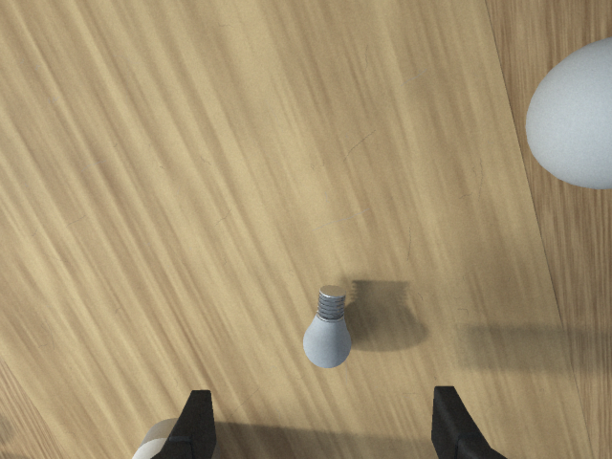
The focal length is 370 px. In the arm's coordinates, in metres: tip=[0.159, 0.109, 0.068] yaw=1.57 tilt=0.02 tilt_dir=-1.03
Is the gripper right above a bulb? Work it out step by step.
Bulb: at (328, 330)
Going straight down, the gripper lands at: (322, 362)
Gap right in the picture ≈ 0.004 m
Gap up in the picture ≈ 0.016 m
Picture right, in the arm's axes = (cos(yaw), sin(yaw)) = (cos(1.57), sin(1.57)) = (0.001, 1.000)
Picture up, in the arm's axes = (-sin(yaw), cos(yaw)) = (-1.000, 0.001)
Move = gap right × picture right + gap up × picture up = 0.004 × (0.001, 1.000) + 0.016 × (-1.000, 0.001) = (-0.016, 0.004) m
Target = tip + move = (0.159, 0.109) + (-0.016, 0.004) = (0.143, 0.113) m
Distance to move = √((-0.016)² + 0.004²) = 0.016 m
Lined up (within 0.02 m)? 0.016 < 0.02, so yes
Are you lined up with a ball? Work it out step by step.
Ball: at (575, 118)
Going straight down, the gripper lands at: (322, 362)
Gap right in the picture ≈ 0.092 m
Gap up in the picture ≈ 0.111 m
Picture right, in the arm's axes = (cos(yaw), sin(yaw)) = (cos(1.57), sin(1.57)) = (0.001, 1.000)
Picture up, in the arm's axes = (-sin(yaw), cos(yaw)) = (-1.000, 0.001)
Move = gap right × picture right + gap up × picture up = 0.092 × (0.001, 1.000) + 0.111 × (-1.000, 0.001) = (-0.111, 0.092) m
Target = tip + move = (0.159, 0.109) + (-0.111, 0.092) = (0.048, 0.201) m
Distance to move = √((-0.111)² + 0.092²) = 0.144 m
Lined up (within 0.02 m)? 0.144 ≥ 0.02, so no
